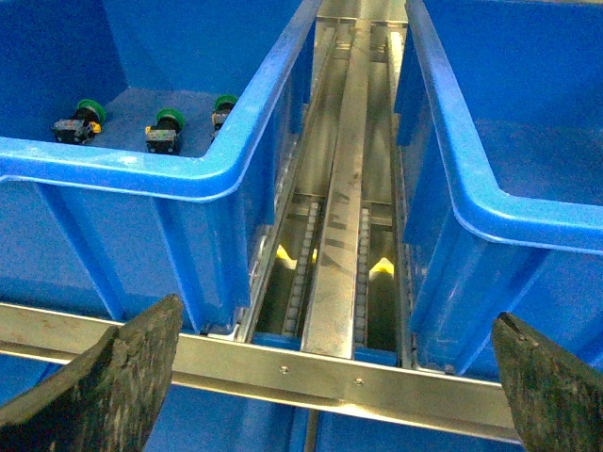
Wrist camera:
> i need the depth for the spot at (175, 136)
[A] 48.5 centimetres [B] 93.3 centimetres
A
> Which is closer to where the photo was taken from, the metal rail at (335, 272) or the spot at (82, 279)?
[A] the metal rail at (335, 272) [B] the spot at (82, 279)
B
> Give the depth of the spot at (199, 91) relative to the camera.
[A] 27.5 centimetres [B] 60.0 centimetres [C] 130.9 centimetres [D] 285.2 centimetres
B
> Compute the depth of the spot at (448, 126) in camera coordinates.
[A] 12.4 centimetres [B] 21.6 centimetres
B
